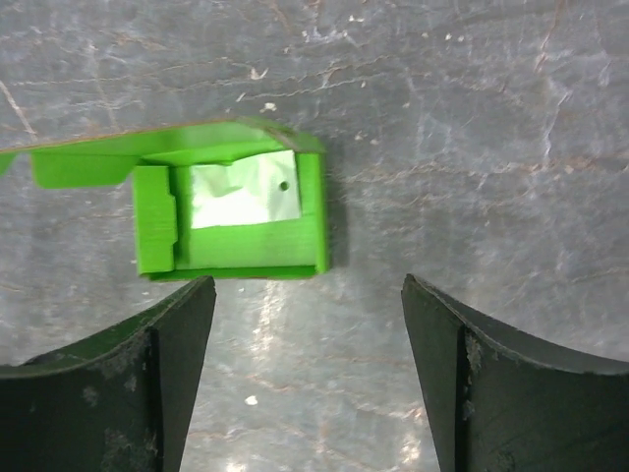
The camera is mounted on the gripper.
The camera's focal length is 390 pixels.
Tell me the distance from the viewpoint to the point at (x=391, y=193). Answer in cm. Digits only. 23.7
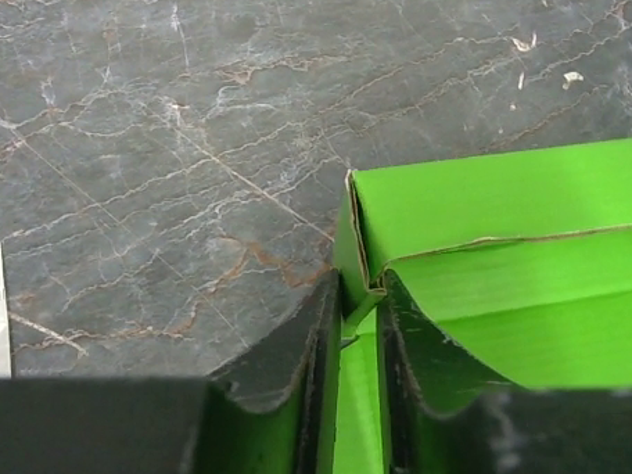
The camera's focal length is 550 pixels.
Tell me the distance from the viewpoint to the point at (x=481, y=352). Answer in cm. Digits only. 17.4
